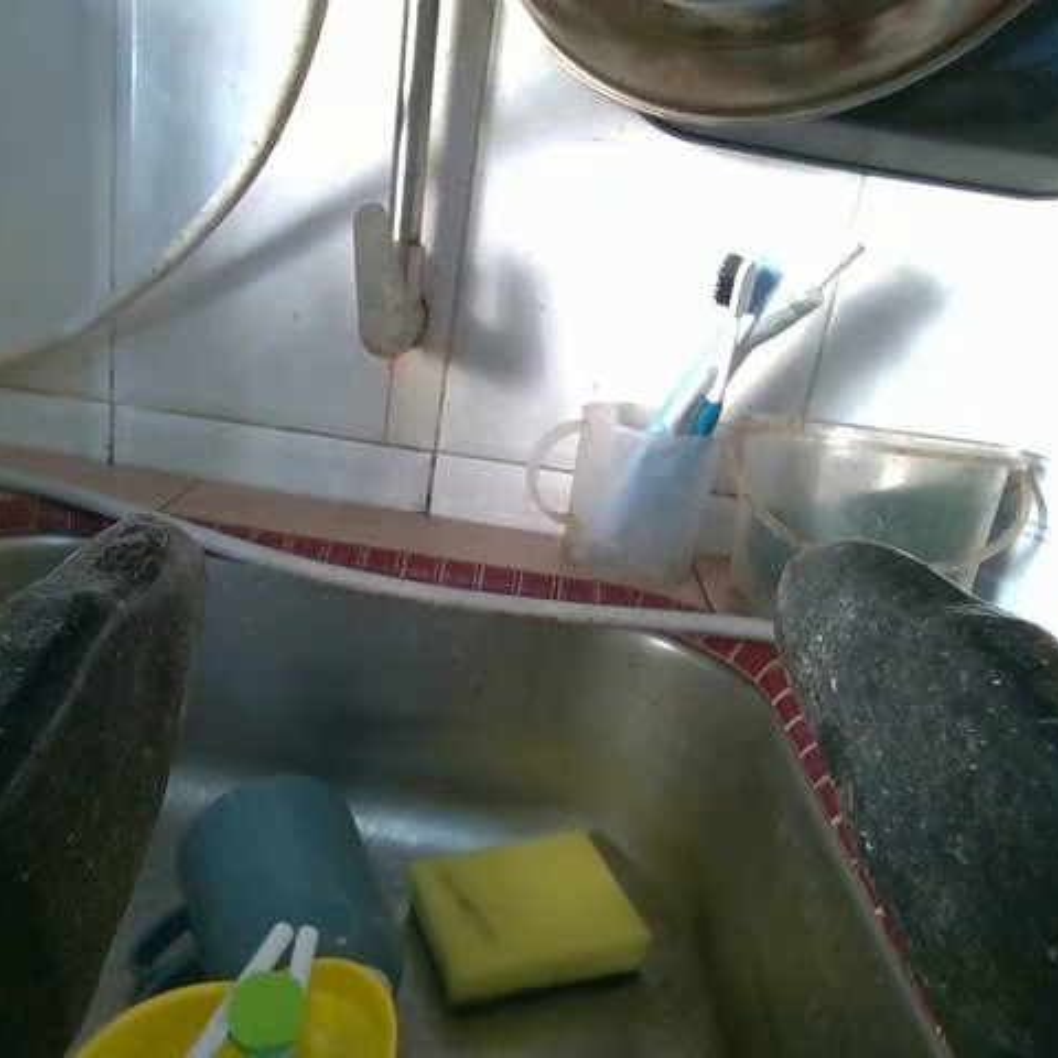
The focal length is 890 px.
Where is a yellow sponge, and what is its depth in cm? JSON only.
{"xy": [536, 913], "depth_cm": 40.0}
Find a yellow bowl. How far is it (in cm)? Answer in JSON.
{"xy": [351, 1019], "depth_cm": 28.7}
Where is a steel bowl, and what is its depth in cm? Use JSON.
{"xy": [688, 60], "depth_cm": 37.4}
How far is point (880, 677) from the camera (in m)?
0.08
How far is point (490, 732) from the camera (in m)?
0.44
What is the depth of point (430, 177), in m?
0.45
